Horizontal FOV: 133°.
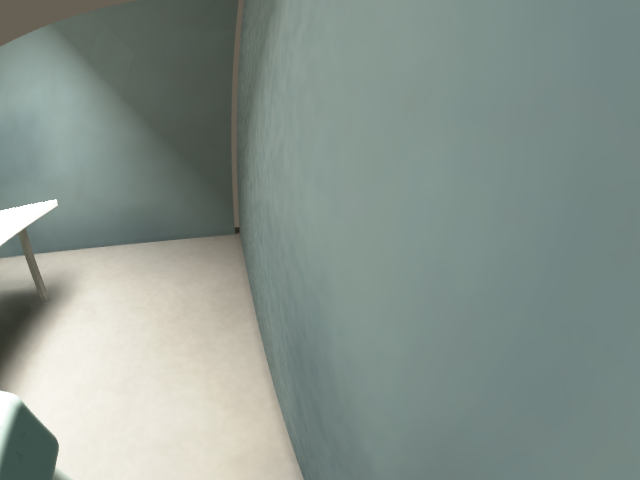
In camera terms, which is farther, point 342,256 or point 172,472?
point 172,472

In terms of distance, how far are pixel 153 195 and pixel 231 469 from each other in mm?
2328

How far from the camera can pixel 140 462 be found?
629mm

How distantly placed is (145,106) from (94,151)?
0.655m

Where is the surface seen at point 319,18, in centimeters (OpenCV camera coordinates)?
(-0.1, -24.6, 23.7)

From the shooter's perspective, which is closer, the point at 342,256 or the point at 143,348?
the point at 342,256

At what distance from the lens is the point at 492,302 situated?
0.317ft

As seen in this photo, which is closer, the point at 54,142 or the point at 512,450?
the point at 512,450

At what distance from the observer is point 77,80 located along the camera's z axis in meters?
1.515

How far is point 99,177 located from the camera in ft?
6.449

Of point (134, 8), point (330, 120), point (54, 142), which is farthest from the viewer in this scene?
point (54, 142)

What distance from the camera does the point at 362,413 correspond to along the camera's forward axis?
0.744ft

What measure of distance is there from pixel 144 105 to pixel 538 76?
2699 millimetres

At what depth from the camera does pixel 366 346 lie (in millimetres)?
213

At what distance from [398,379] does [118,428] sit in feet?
4.109

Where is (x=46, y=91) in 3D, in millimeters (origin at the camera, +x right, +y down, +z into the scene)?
(-2602, -1413, 1397)

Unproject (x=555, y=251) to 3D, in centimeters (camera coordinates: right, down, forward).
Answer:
(7.9, 0.4, 6.8)

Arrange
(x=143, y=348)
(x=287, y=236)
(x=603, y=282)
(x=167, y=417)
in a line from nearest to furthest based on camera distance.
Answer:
(x=603, y=282) < (x=287, y=236) < (x=167, y=417) < (x=143, y=348)

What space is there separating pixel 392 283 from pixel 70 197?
307.3 cm

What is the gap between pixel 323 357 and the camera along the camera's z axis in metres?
0.331

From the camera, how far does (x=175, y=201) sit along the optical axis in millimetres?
2335

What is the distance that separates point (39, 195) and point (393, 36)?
3331mm

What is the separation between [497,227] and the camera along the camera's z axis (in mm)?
93
